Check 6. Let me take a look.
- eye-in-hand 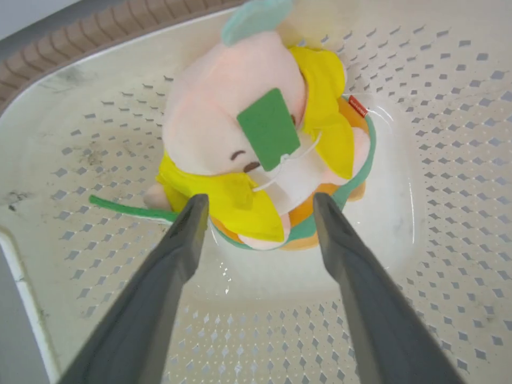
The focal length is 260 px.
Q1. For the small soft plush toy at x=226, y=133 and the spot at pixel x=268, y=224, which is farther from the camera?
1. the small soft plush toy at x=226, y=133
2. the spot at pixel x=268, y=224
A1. 2

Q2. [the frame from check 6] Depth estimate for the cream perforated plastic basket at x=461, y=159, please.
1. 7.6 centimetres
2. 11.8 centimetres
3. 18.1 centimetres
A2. 3

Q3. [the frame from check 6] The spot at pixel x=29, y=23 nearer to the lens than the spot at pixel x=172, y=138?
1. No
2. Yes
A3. 1

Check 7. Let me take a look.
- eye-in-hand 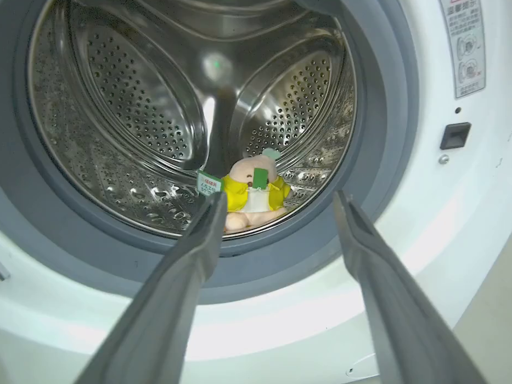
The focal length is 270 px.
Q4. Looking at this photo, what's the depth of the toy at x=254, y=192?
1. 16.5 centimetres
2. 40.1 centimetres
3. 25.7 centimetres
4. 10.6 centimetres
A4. 2

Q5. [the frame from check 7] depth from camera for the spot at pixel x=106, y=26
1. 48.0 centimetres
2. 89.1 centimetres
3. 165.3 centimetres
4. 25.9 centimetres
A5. 1

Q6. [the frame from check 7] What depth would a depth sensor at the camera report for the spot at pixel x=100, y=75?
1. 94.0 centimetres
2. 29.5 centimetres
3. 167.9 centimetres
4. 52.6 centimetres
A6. 4

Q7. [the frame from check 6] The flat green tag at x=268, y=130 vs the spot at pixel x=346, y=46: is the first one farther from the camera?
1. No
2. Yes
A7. 1

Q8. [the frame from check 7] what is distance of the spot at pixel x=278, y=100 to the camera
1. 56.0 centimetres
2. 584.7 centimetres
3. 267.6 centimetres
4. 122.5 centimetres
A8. 1

